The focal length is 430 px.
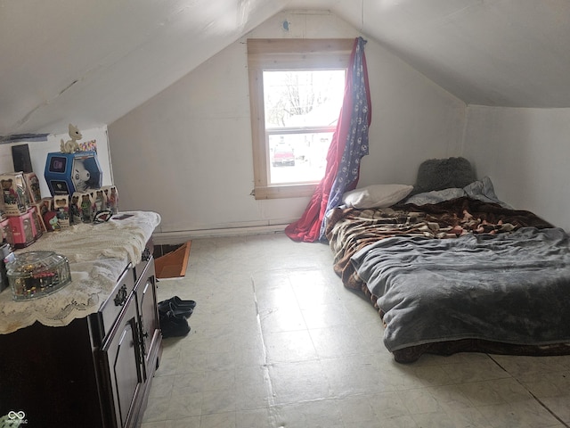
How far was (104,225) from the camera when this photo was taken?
1882 millimetres

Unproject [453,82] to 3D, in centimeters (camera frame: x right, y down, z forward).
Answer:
(149, -116, 382)

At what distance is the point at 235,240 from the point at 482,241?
2110 mm

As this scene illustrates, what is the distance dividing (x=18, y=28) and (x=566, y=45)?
244 centimetres

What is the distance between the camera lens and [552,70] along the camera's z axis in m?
2.60

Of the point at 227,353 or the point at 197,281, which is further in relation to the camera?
the point at 197,281

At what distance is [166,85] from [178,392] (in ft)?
8.17

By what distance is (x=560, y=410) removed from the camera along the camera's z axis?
1.84m

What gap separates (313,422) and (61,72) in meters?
1.64

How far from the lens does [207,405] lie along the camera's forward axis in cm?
193

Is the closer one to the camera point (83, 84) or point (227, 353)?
point (83, 84)

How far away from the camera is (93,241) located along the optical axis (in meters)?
1.68

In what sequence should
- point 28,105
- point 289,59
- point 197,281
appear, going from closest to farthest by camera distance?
point 28,105, point 197,281, point 289,59

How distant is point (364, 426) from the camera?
1.79 m

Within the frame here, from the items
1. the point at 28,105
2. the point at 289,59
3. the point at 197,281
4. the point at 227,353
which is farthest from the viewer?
the point at 289,59

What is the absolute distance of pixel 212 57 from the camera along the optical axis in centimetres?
375

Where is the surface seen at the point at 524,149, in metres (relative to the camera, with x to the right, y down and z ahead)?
(1.94, -0.52, 3.52)

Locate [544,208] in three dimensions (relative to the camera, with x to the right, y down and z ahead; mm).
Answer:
(1990, -44, 3330)

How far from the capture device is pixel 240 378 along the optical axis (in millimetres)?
2107

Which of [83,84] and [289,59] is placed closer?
[83,84]

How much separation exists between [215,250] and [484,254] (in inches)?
84.5

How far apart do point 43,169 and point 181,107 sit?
6.35ft

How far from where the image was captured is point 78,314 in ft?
4.06
